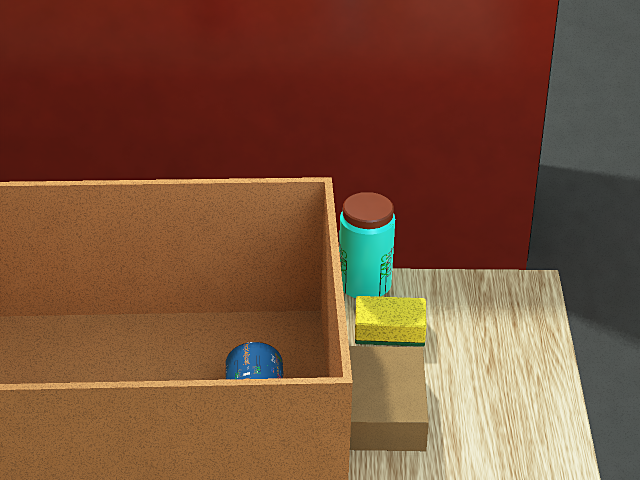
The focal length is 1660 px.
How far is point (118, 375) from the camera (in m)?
2.172
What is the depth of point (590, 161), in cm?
374.3
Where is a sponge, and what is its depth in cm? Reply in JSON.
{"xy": [390, 321], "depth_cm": 221.9}
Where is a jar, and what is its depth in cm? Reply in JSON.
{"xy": [366, 244], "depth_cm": 224.7}
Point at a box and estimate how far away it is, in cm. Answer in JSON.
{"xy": [388, 399], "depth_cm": 207.7}
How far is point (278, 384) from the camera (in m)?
1.842
